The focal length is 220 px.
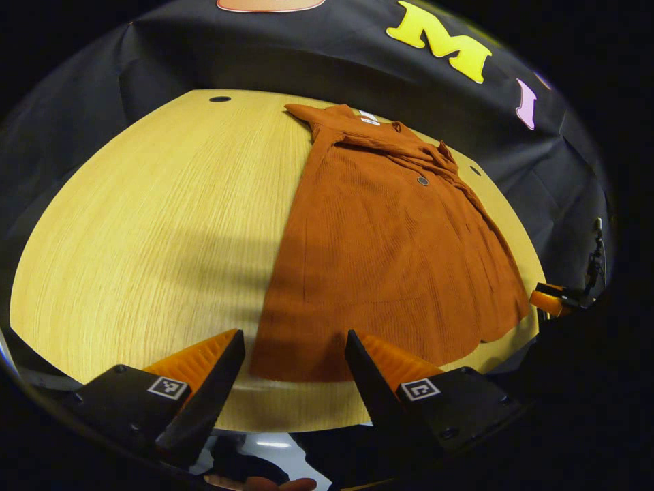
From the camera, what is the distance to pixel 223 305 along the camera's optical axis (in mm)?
147

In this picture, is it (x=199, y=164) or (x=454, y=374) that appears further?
(x=199, y=164)

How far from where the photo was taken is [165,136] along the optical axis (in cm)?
24.0

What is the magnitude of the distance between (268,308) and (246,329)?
0.03 meters

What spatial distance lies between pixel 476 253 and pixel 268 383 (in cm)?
33.5

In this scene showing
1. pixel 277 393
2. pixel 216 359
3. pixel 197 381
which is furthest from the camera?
pixel 277 393

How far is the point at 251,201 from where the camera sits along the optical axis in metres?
0.21

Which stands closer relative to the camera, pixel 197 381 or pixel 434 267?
pixel 197 381

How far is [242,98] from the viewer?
39.6 centimetres

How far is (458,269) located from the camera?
24.7 centimetres

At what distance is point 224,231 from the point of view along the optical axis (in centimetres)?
18.2

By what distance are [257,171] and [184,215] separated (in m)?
0.11

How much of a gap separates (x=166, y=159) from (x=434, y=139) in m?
0.81

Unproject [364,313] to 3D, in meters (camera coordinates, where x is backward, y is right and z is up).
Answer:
(-0.176, 0.033, -0.065)

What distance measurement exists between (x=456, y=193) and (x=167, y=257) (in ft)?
1.57

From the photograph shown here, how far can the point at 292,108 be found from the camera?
34.8 centimetres

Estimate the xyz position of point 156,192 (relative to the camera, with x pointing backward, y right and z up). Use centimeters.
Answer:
(-18.0, -18.6, 6.9)

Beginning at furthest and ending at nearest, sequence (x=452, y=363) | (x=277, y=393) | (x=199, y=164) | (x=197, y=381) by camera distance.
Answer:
(x=199, y=164) → (x=452, y=363) → (x=277, y=393) → (x=197, y=381)

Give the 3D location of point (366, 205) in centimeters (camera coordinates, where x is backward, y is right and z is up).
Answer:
(-25.8, 4.9, 5.5)

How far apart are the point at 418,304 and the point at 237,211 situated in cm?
20.9

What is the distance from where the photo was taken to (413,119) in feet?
1.82

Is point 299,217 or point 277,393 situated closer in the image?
point 277,393

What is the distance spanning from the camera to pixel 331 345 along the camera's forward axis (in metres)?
0.15
